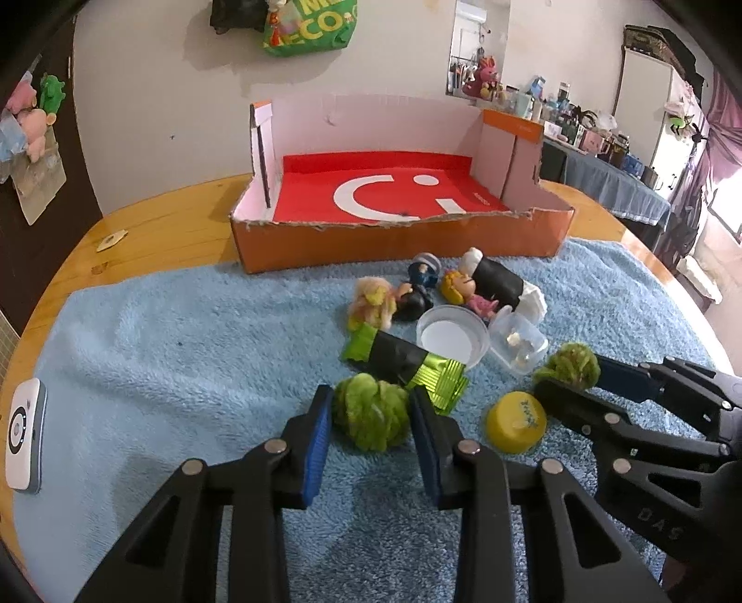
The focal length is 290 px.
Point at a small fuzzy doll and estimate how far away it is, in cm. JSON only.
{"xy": [374, 298], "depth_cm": 14.7}
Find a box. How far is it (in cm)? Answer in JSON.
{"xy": [359, 176], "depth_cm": 31.4}
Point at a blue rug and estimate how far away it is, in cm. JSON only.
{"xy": [161, 369], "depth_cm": 13.8}
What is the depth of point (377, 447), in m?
0.11
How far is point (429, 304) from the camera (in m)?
0.17
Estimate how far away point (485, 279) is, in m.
0.18
